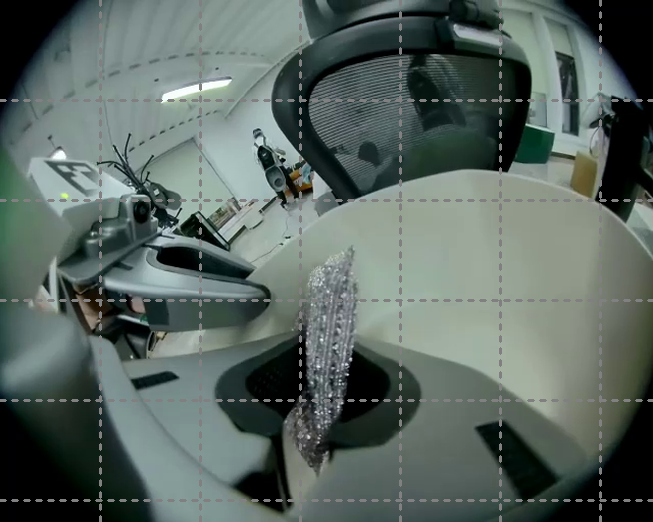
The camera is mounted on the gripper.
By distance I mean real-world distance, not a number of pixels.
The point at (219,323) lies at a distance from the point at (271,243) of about 244 cm.
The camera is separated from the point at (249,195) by 358 cm.
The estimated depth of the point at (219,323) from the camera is 8 cm.
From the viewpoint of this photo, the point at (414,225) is 12 cm away.
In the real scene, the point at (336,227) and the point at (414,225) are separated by 7 cm, point to point.
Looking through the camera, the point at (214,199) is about 300 cm away.
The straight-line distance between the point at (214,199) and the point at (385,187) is 403 cm.
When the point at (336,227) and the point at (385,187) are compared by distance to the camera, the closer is the point at (336,227).
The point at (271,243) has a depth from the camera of 237 cm.
